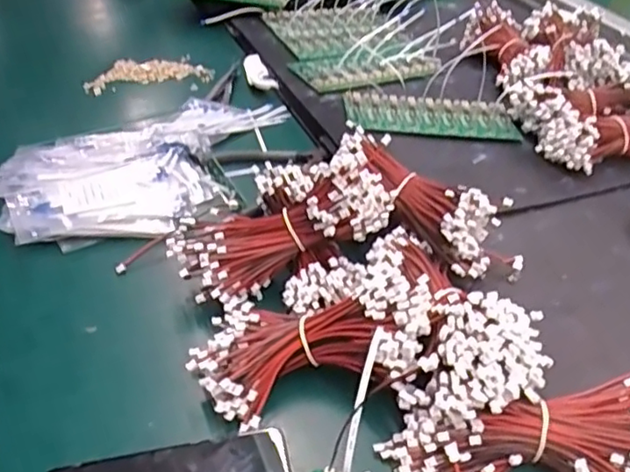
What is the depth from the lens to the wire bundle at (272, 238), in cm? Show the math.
Opposite edges: (181, 276), (382, 199)
Real size across the view ≈ 17.9 cm
Size in pixels = √((382 − 181)² + (276 − 199)²) = 215 px
Focal length ≈ 610 px
Depth = focal length × real size ÷ size in pixels = 610 × 17.9 ÷ 215 = 50.8 cm
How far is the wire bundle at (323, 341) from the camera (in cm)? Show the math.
Opposite edges: (204, 388), (424, 272)
Real size across the view ≈ 18.2 cm
Size in pixels = √((424 − 204)² + (388 − 272)²) = 249 px
Depth = focal length × real size ÷ size in pixels = 610 × 18.2 ÷ 249 = 44.6 cm
